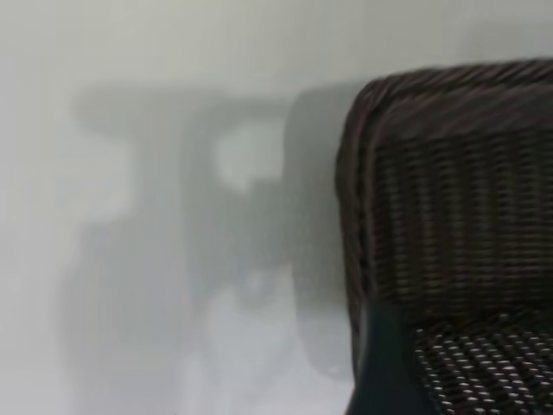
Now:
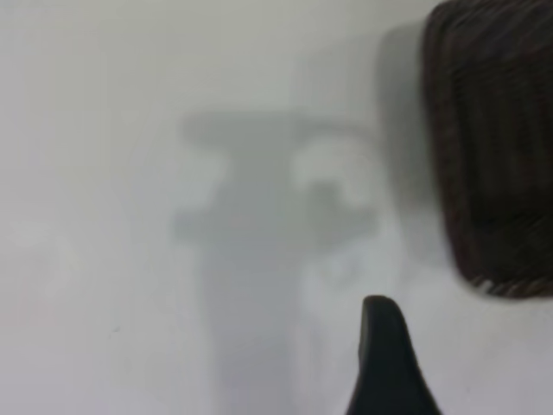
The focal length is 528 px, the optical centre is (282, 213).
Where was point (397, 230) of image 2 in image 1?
[300, 326]
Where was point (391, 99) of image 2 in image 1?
[302, 171]
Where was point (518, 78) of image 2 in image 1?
[443, 161]
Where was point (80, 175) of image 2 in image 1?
out of view
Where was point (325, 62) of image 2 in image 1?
[226, 120]
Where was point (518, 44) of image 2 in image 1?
[447, 126]
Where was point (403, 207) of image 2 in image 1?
[308, 299]
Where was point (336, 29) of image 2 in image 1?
[242, 82]
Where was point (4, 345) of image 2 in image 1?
out of view
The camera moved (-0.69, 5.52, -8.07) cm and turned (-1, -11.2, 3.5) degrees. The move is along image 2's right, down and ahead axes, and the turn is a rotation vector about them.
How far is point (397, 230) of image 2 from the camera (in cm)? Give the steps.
Match in image 1: (300, 326)
Lens distortion: small
With the camera's turn undone = (300, 326) rotated by (1, 11.2, -3.5) degrees = (412, 315)
Disparity in y = 315 - 230 = 85 px
Pixels from centre = 315 - 213 = 102 px
Depth = (focal length * move down - pixels from centre * move ahead) / disparity = (528 * 5.52 - 102 * (-8.07)) / 85 = (2914.56 - (-823.14)) / 85 = 3737.7 / 85 = 44.0 cm
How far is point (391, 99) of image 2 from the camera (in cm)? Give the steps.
Match in image 1: (302, 171)
Lens distortion: small
With the camera's turn undone = (302, 171) rotated by (1, 11.2, -3.5) degrees = (405, 156)
Disparity in y = 156 - 99 = 57 px
Pixels from centre = 156 - 213 = -57 px
Depth = (focal length * move down - pixels from centre * move ahead) / disparity = (528 * 5.52 - (-57) * (-8.07)) / 57 = (2914.56 - 459.99) / 57 = 2454.57 / 57 = 43.1 cm
